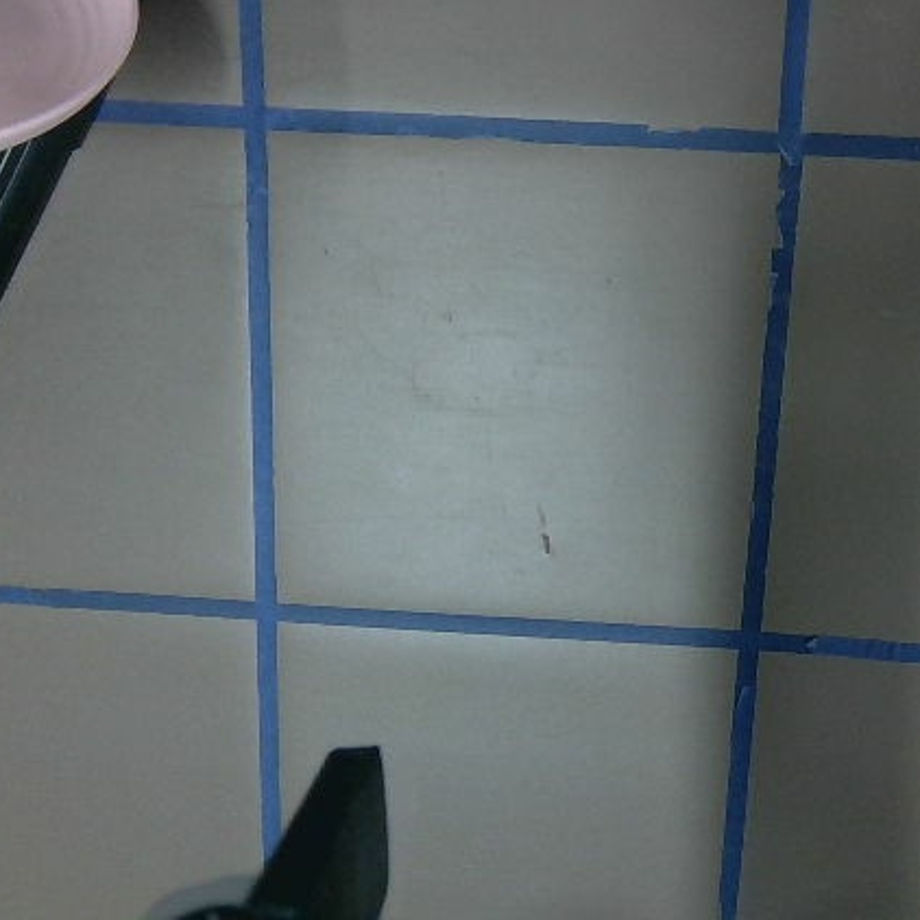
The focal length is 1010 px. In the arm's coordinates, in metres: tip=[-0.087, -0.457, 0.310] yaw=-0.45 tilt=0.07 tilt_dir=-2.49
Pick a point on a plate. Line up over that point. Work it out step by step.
Plate: pixel (20, 14)
Spot straight below the gripper: (662, 401)
Offset right in the image ≈ -0.258 m
Offset up in the image ≈ 0.172 m
Image right, in the arm's axes = (cos(yaw), sin(yaw)) = (cos(-0.45), sin(-0.45)) = (0.900, -0.435)
Image up, in the arm's axes = (-sin(yaw), cos(yaw)) = (0.435, 0.900)
Move = offset right · image right + offset up · image up = -0.258 · (0.900, -0.435) + 0.172 · (0.435, 0.900) = (-0.157, 0.267) m
Target = tip + move = (-0.087, -0.457) + (-0.157, 0.267) = (-0.244, -0.190) m
Length of the move = √((-0.157)² + 0.267²) = 0.310 m
Already lined up (within 0.02 m)? 0.310 ≥ 0.02, so no
